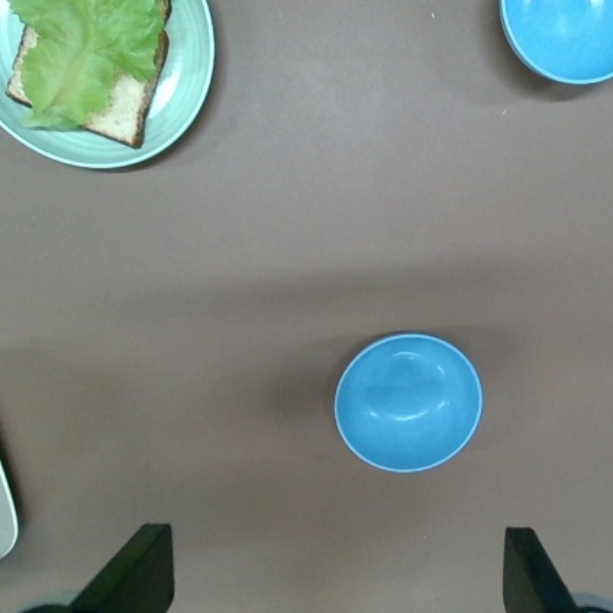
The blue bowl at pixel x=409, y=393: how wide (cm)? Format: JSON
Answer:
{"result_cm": 13.6}
